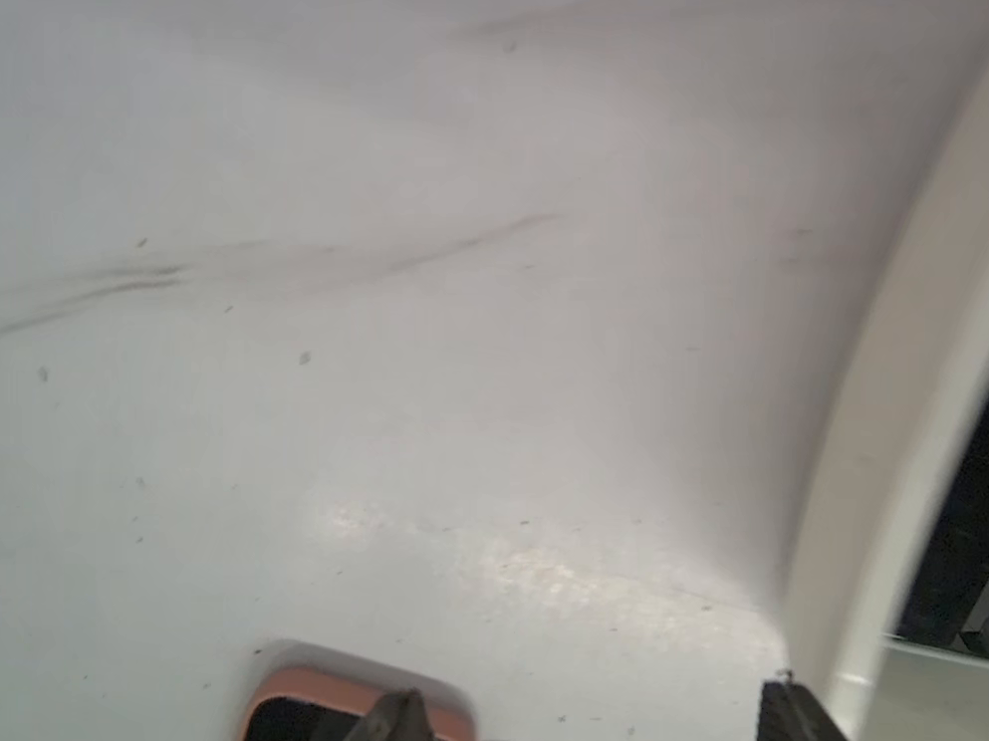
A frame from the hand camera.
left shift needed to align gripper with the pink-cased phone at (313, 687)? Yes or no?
yes

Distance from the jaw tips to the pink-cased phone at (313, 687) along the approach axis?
7.8 centimetres

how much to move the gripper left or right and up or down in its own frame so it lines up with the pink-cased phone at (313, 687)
left 7.9 centimetres and down 10.0 centimetres

